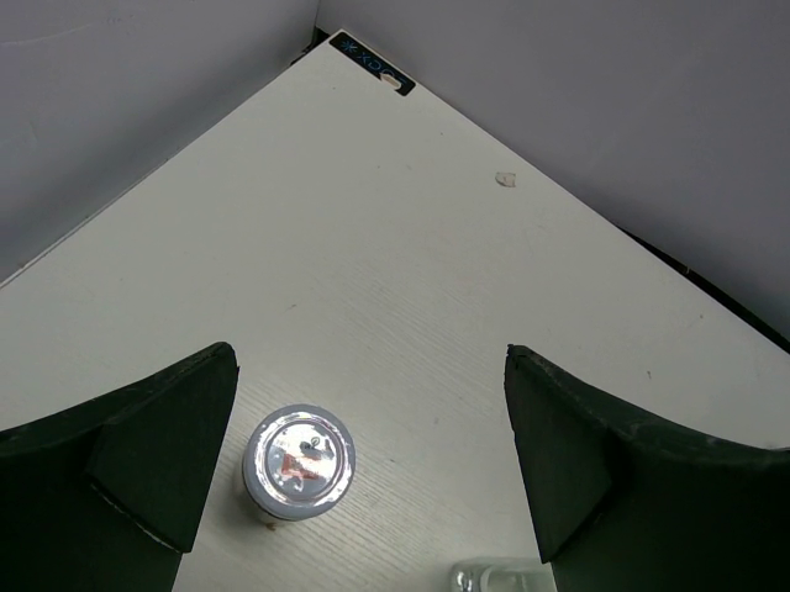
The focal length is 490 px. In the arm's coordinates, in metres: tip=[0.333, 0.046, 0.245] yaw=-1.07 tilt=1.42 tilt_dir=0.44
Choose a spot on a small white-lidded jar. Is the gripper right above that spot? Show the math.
Small white-lidded jar: at (300, 464)
Spot straight below the gripper: (282, 449)
Error right in the picture ≈ 0.011 m
Error up in the picture ≈ -0.007 m
Picture right, in the arm's axes = (cos(yaw), sin(yaw)) = (cos(-1.07), sin(-1.07)) = (0.480, -0.877)
Picture up, in the arm's axes = (-sin(yaw), cos(yaw)) = (0.877, 0.480)
Move = error right × picture right + error up × picture up = 0.011 × (0.480, -0.877) + (-0.007) × (0.877, 0.480) = (-0.001, -0.013) m
Goal = tip + move = (0.333, 0.046) + (-0.001, -0.013) = (0.332, 0.033) m
Length of the move = √((-0.001)² + (-0.013)²) = 0.013 m
Lined up (within 0.02 m)? 0.013 < 0.02, so yes
